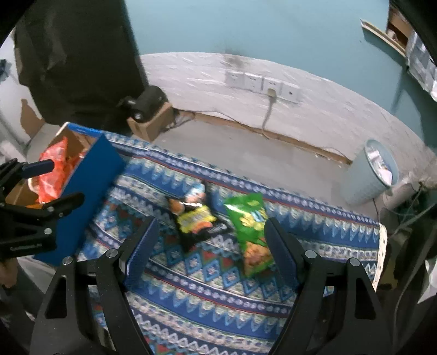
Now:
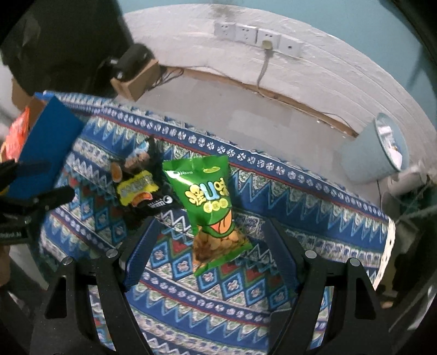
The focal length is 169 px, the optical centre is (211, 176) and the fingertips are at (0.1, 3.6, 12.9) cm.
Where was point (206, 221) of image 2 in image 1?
[256, 236]
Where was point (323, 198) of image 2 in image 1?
[327, 216]
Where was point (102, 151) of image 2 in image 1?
[152, 189]
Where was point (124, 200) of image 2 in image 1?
[185, 229]
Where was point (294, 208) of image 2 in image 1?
[308, 225]
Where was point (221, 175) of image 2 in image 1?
[261, 206]
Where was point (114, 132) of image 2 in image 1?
[164, 173]
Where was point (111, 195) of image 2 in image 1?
[165, 225]
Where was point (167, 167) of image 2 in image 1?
[226, 202]
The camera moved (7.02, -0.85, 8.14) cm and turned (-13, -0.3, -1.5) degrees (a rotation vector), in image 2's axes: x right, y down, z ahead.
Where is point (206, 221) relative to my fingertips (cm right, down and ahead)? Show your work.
Same point in image 1: (256, 236)
Lens distortion: too large to triangulate
Depth ≈ 15.9 cm
Right of the camera = (x - centre x) * depth / focal length = (206 - 211) * 15.9 / 169 = -0.5 cm
Down from the camera = (y - centre y) * depth / focal length = (221 - 176) * 15.9 / 169 = 4.2 cm
From the fingertips = (right, down, depth) - fingertips = (-0.5, 4.2, 15.9) - (0.1, 3.6, 12.9) = (-0.6, 0.6, 3.0) cm
Between the fingers? no
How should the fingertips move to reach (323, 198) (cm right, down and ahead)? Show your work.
Same point in image 1: (327, 216)
Lens distortion: too large to triangulate
Depth ≈ 18.7 cm
Right of the camera ≈ 14.9 cm
Down from the camera ≈ 2.8 cm
From the fingertips = (right, down, depth) - fingertips = (14.9, 2.8, 18.7) - (0.1, 3.6, 12.9) = (14.8, -0.8, 5.8) cm
Between the fingers? no
